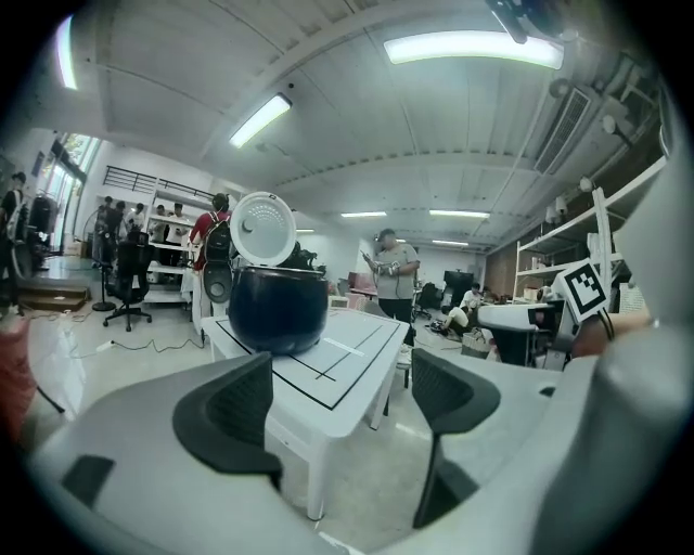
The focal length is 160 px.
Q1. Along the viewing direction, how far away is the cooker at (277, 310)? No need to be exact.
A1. roughly 35 cm

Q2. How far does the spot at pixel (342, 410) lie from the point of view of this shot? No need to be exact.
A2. roughly 24 cm

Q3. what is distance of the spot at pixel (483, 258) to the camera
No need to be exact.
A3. roughly 475 cm

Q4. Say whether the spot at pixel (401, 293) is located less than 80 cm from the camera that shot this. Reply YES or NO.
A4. NO

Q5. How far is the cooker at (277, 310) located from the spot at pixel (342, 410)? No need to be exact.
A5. roughly 24 cm

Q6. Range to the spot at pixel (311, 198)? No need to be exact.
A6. roughly 423 cm

